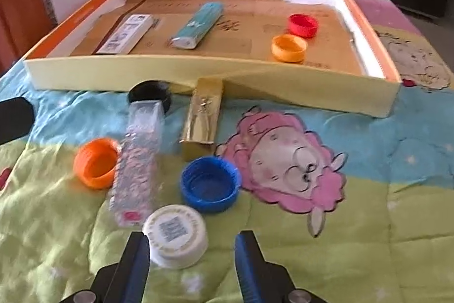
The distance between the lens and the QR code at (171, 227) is 13.9 cm.
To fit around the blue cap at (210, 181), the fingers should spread 3.1 cm.
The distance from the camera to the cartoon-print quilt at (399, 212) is 14.5 cm.
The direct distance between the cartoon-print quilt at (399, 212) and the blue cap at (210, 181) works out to 11.4 cm.
